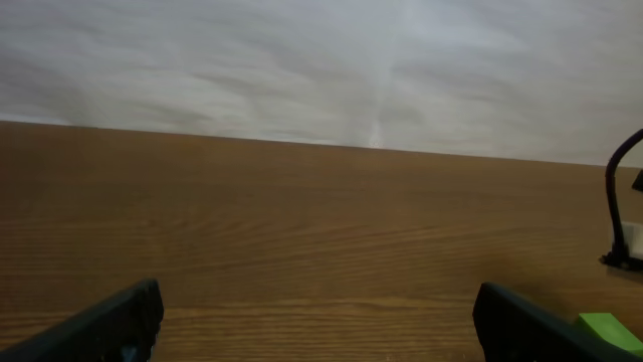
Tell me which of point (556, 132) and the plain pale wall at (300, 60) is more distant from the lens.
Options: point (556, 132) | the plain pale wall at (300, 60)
point (556, 132)
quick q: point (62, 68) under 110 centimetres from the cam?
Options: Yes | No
Yes
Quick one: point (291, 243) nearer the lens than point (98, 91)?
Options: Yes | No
Yes
